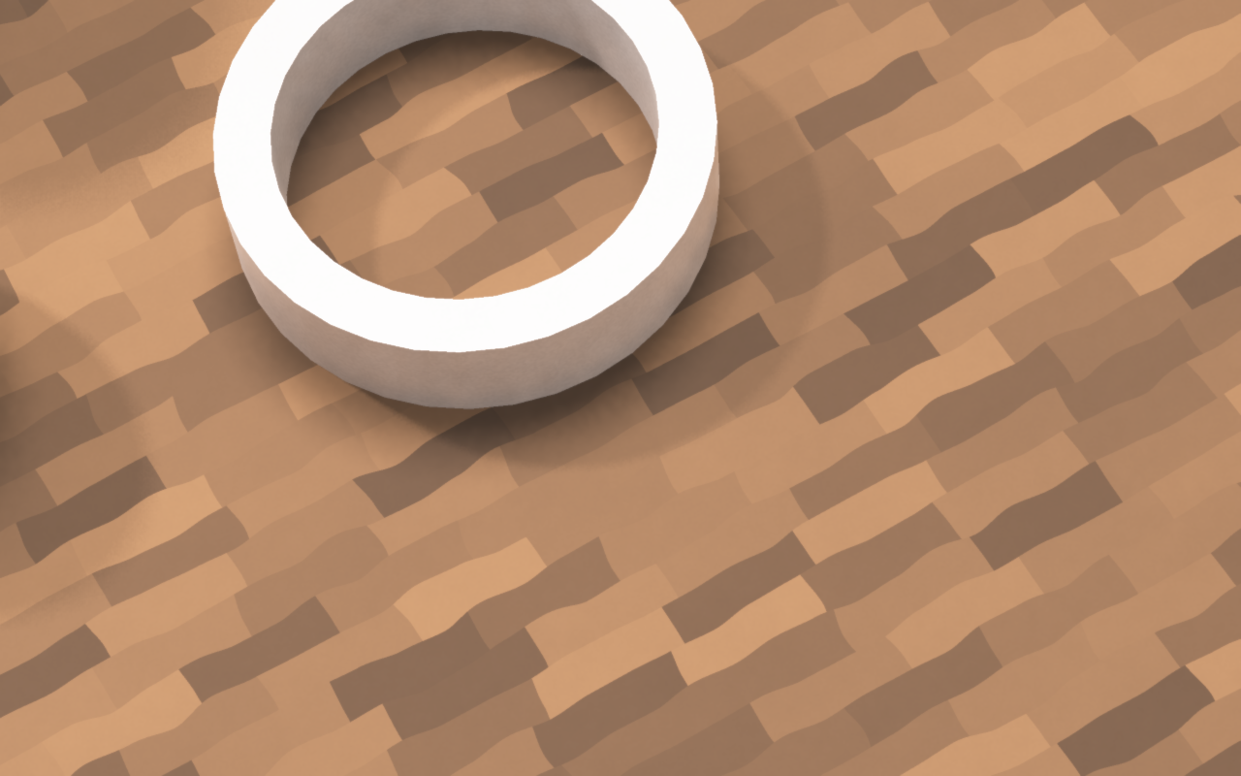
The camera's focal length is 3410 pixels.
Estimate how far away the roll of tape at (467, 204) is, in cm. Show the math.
Real size ≈ 9.6 cm
Opposite edges: (223, 204), (716, 204)
Size in the image = 716 - 223 = 493 px
Depth = focal length * real size / size in the image = 3410 * 9.6 / 493 = 66.4 cm
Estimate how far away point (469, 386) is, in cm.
65.5
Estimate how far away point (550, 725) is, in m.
0.63
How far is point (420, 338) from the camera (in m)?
0.64
